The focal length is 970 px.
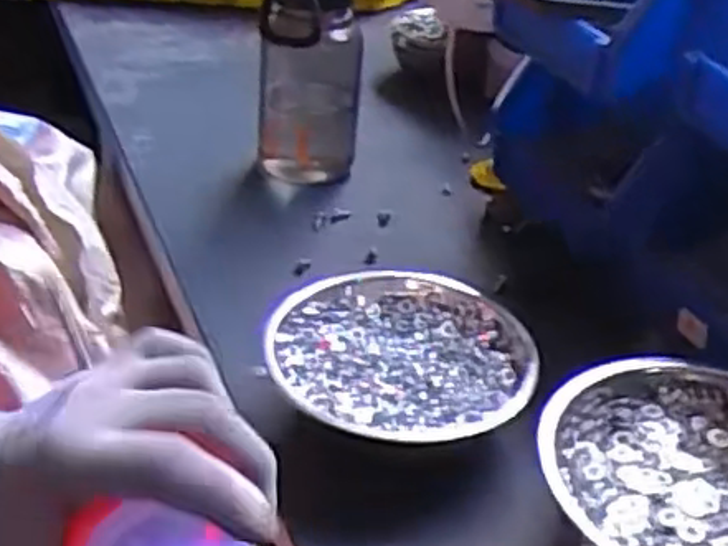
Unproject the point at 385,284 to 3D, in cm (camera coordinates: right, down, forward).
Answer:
(1.5, 0.8, 68.3)

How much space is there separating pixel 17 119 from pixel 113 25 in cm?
35.7

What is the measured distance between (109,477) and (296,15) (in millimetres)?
574

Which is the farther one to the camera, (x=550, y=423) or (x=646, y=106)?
(x=646, y=106)

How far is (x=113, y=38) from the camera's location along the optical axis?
47.44 inches

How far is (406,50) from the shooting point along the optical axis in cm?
109.6

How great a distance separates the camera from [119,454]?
1.089 feet

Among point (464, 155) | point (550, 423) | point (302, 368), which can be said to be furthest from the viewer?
point (464, 155)

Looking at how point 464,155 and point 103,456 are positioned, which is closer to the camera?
point 103,456

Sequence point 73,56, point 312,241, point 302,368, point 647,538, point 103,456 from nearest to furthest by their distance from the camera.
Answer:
1. point 103,456
2. point 647,538
3. point 302,368
4. point 312,241
5. point 73,56

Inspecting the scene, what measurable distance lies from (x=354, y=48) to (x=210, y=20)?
0.430m

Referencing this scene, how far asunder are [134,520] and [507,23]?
0.516 meters

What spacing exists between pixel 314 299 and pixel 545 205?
0.263m

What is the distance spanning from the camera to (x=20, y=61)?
1.522m

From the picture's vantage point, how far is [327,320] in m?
0.658

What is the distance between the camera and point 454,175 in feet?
3.068

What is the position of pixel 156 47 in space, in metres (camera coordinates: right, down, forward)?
(-0.251, -0.274, 1.174)

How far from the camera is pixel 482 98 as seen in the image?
1.099 metres

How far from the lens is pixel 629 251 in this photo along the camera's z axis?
741 mm

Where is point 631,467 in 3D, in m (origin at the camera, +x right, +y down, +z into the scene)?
(0.146, 0.106, 0.533)

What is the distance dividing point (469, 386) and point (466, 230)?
0.259 metres

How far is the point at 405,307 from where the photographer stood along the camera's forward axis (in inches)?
26.54

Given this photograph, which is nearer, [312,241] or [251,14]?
[312,241]
